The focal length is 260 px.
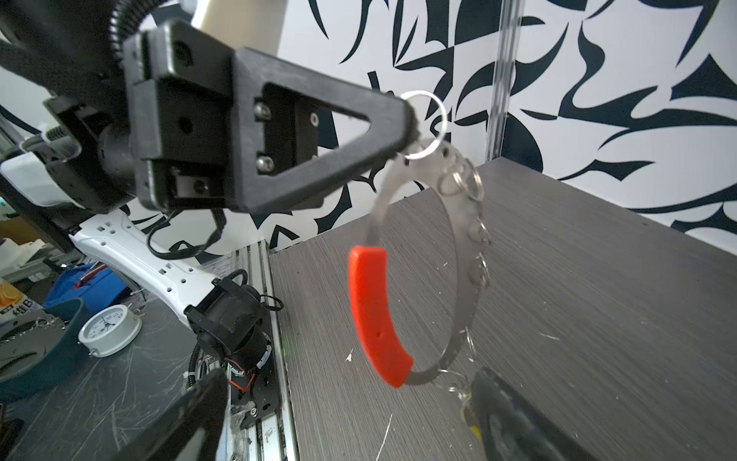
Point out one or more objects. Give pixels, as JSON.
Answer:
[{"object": "yellow-tagged key", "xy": [466, 417]}, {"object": "keyring", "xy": [465, 255]}]

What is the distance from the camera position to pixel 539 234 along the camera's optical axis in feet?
1.682

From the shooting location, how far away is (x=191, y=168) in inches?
4.50

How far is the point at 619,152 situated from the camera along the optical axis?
1.718 feet

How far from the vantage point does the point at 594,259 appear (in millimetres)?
446

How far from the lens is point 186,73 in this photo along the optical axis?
9.8 cm

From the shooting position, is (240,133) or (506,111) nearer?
(240,133)

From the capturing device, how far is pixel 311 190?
4.46 inches

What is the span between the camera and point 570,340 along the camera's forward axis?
1.177 ft

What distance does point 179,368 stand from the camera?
0.448 m

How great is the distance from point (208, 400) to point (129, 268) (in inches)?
14.82

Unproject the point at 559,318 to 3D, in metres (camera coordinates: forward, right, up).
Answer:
(0.384, 0.311, -0.119)

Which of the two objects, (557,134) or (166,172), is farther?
(557,134)

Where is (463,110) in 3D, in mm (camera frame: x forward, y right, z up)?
(715, 311, 320)

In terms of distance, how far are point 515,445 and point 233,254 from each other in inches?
27.35

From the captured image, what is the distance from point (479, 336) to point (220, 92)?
16.71 inches

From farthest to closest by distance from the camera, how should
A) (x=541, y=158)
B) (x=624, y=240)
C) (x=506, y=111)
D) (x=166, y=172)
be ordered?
(x=506, y=111) > (x=541, y=158) > (x=624, y=240) > (x=166, y=172)

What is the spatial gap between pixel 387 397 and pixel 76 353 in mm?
586
